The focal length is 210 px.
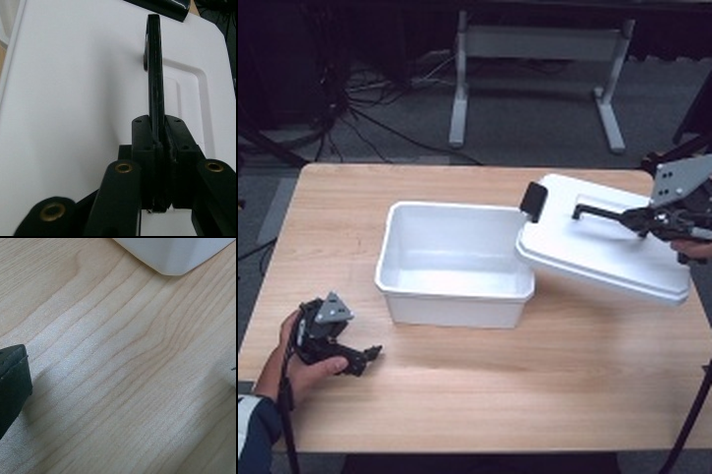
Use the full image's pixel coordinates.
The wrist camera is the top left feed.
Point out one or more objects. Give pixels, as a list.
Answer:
- black handle [154, 74]

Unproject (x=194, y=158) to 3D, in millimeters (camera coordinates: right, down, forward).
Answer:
(28, 15, 76)

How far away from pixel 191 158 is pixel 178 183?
0.40 inches

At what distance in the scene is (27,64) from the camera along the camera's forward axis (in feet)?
0.57

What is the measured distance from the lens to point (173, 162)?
7.7cm

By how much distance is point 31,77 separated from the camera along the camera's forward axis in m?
0.17

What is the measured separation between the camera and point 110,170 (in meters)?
0.07

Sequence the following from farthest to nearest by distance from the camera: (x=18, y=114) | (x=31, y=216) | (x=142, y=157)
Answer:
(x=18, y=114) > (x=142, y=157) > (x=31, y=216)

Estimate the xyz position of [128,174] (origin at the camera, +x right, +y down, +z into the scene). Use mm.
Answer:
(3, 18, 68)

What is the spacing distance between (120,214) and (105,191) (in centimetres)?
1.0

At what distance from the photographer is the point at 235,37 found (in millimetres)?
1452

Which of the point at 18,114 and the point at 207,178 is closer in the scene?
the point at 207,178

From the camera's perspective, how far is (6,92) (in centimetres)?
15.5

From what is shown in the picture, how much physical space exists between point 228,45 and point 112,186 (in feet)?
5.34

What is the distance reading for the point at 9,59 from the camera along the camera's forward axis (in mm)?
172

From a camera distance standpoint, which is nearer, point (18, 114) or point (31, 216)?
point (31, 216)

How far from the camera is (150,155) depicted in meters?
0.08
